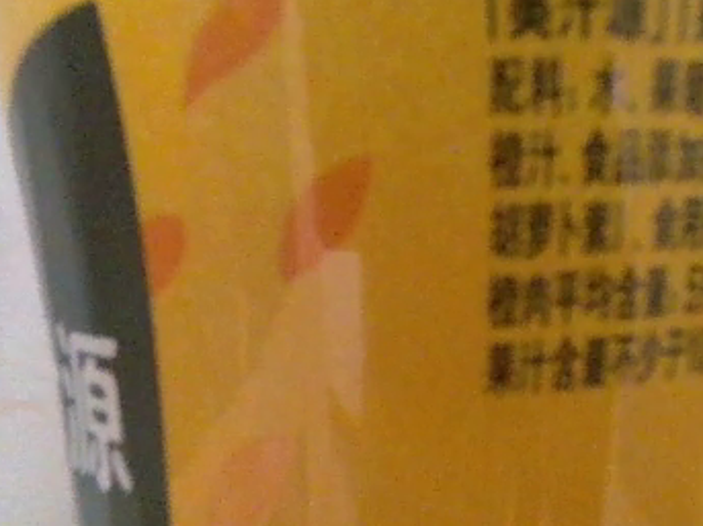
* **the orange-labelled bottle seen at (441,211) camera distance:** 0.048 meters
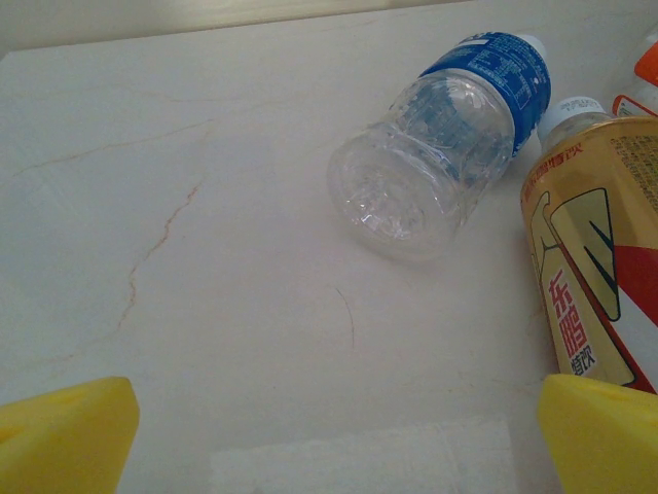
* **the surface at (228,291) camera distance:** 0.192 meters
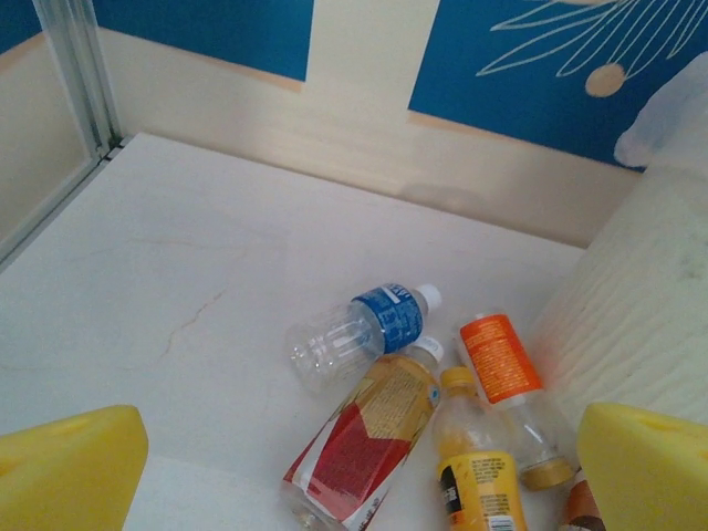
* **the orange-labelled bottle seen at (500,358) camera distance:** 0.389 meters
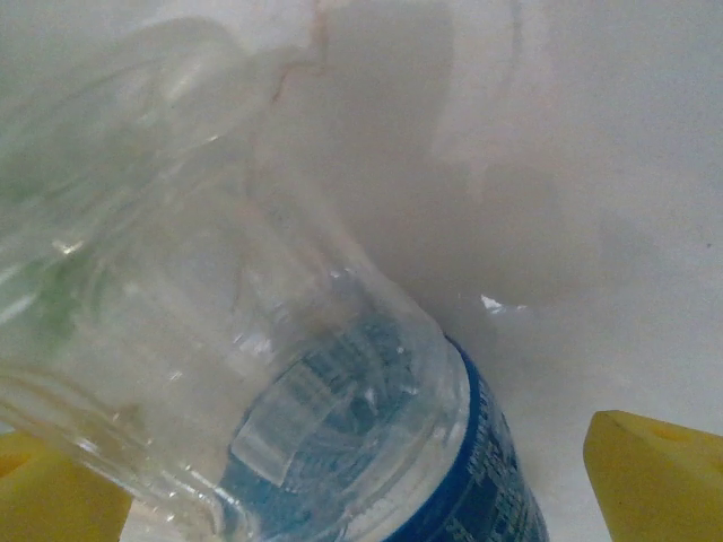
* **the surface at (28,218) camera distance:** 0.108 meters
